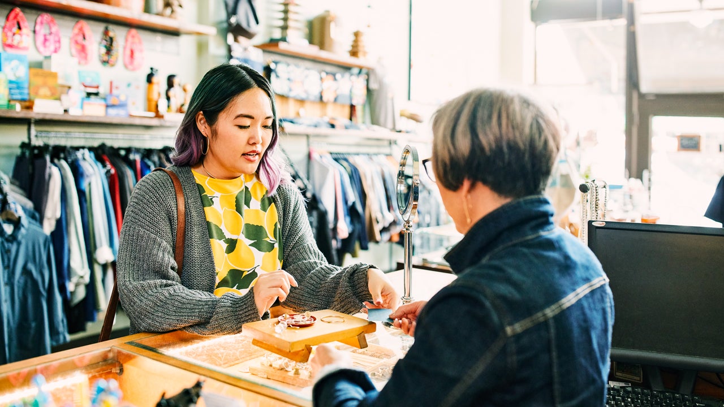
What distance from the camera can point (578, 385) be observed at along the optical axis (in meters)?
0.92

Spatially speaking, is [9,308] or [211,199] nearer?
[211,199]

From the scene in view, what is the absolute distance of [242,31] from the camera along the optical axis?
179 inches

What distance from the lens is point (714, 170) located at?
7.19m

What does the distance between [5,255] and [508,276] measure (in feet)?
9.38

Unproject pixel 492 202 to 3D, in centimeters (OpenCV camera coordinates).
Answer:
(21, 0, 99)

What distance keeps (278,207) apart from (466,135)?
3.91 feet

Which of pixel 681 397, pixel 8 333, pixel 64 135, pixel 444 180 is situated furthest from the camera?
pixel 64 135

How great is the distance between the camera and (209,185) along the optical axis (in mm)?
1932

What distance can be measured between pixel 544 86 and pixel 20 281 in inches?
276

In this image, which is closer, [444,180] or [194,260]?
[444,180]

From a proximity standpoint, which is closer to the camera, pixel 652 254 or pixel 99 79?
pixel 652 254

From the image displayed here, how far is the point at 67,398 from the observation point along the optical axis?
1147 millimetres

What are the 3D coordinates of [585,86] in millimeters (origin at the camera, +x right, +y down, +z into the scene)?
(2920, -1525, 7977)

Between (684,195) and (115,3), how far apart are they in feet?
21.6

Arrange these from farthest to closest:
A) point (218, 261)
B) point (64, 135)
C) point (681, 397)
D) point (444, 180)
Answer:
point (64, 135) > point (218, 261) > point (681, 397) > point (444, 180)

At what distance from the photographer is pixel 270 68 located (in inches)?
195

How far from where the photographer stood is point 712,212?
3.44 meters

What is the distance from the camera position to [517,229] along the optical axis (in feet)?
3.13

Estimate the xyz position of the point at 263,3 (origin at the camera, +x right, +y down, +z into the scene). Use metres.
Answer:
(-0.82, -1.66, 5.08)

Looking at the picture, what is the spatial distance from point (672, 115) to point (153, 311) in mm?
7258

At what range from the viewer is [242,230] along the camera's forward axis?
1.95 meters

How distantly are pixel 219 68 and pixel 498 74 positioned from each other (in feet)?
24.1
